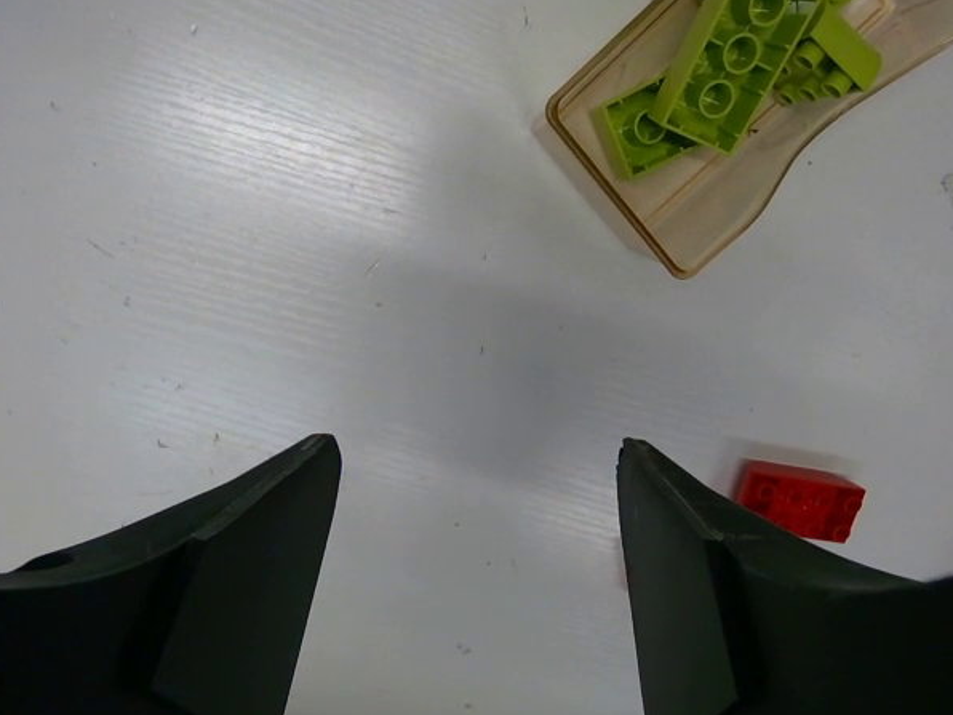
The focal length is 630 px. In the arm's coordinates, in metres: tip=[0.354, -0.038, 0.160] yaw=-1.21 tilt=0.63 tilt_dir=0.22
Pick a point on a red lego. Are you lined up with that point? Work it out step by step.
Red lego: at (814, 504)
Going straight down, the gripper lands at: (447, 336)
Offset right in the picture: about 0.182 m
Offset up in the picture: about -0.084 m
Picture right, in the arm's axes = (cos(yaw), sin(yaw)) = (cos(-1.21), sin(-1.21)) = (0.353, -0.936)
Picture up, in the arm's axes = (-sin(yaw), cos(yaw)) = (0.936, 0.353)
Move = offset right * picture right + offset up * picture up = 0.182 * (0.353, -0.936) + (-0.084) * (0.936, 0.353) = (-0.014, -0.200) m
Target = tip + move = (0.354, -0.038) + (-0.014, -0.200) = (0.340, -0.238) m
Length of the move = sqrt((-0.014)^2 + (-0.200)^2) = 0.200 m
Lined up (within 0.02 m)? 0.200 >= 0.02, so no
